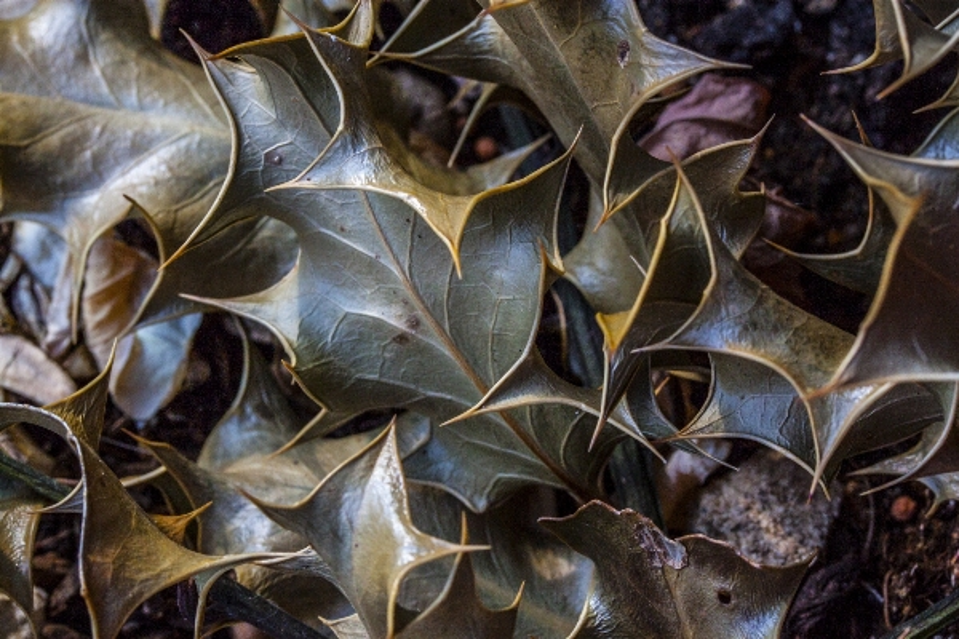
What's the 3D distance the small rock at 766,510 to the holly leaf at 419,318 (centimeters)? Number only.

6.0

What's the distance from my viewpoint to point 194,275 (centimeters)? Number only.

18.1

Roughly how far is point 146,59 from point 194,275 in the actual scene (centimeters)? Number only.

3.1

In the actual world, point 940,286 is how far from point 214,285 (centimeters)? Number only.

9.7

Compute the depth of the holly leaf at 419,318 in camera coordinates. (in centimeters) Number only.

16.6

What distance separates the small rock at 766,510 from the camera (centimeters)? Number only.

18.9

